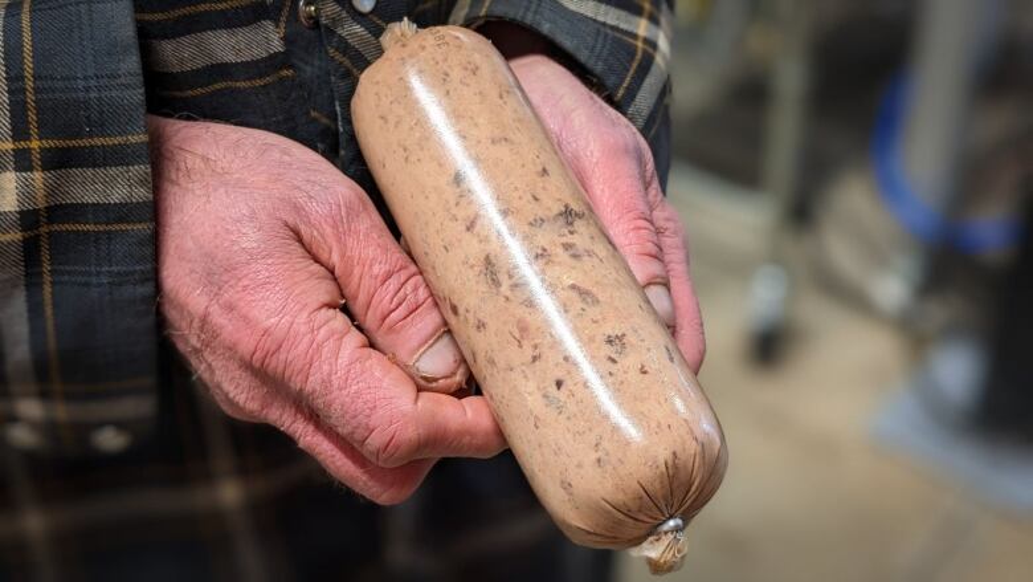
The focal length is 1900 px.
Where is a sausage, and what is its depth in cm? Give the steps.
Position in the image: (538, 297)
Opposite edges: (391, 27), (681, 556)
Span in the image = √((681 - 391)² + (556 - 27)²) = 603 px
True span ≈ 20.5 cm
Depth = focal length × true span / span in the image = 1900 × 20.5 / 603 = 64.6 cm
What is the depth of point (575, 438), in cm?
62.8
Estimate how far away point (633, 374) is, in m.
0.630
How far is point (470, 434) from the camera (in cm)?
66.4
